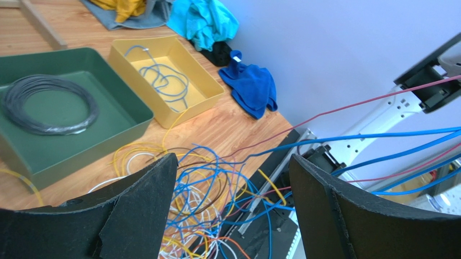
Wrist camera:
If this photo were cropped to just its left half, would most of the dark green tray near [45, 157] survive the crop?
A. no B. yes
B

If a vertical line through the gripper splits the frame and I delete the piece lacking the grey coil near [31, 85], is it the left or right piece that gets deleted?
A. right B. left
A

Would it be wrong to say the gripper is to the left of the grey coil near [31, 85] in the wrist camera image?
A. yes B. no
A

